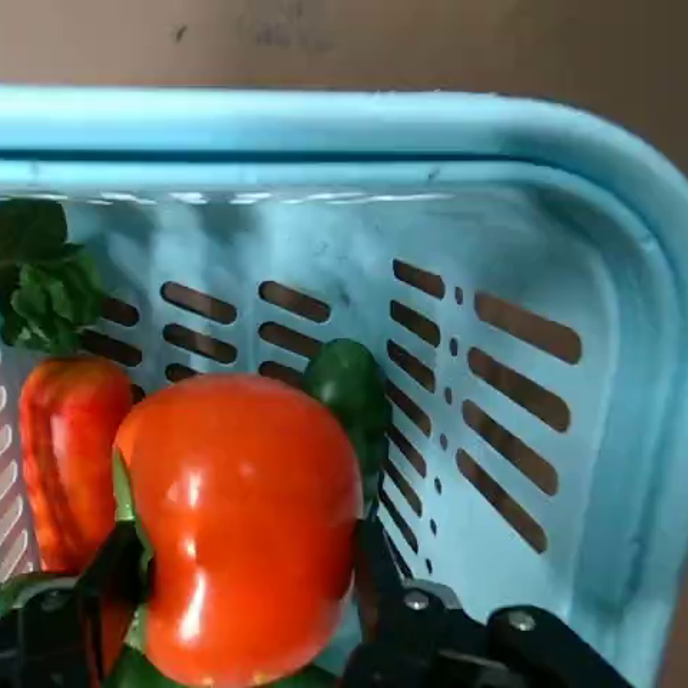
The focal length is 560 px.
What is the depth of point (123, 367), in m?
0.24
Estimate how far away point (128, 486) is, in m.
0.14
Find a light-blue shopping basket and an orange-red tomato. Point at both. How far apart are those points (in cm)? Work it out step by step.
Light-blue shopping basket: at (251, 131), depth ≈ 7.7 cm
Orange-red tomato: at (237, 510), depth ≈ 13.1 cm
Difference in the image plane ≈ 6.9 cm
Depth difference = 13.1 - 7.7 = 5.4 cm
Distance = √(difference in the image plane² + depth difference²) = √(6.9² + 5.4²) = 8.8 cm
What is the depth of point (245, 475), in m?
0.13
